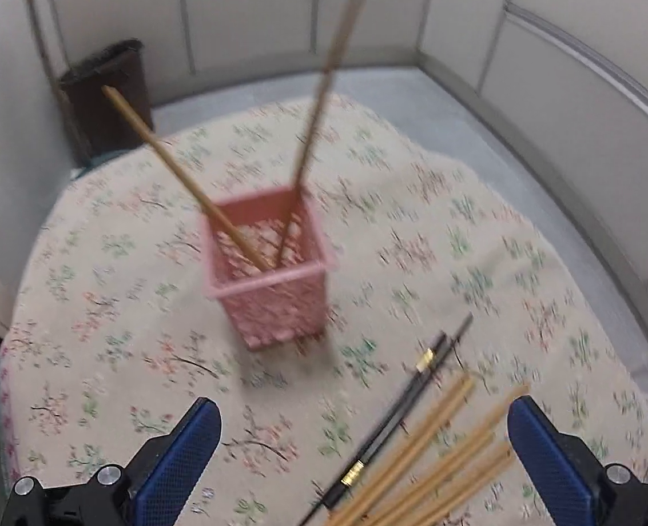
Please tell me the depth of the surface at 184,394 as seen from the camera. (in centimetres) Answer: ~25.3 cm
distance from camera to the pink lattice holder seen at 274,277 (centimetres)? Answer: ~19.8 cm
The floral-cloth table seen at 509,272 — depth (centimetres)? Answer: ~31.7 cm
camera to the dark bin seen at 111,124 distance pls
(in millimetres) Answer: ~782 mm
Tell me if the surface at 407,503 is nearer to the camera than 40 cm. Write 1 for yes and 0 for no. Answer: 1
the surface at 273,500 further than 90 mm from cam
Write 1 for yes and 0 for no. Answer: 1
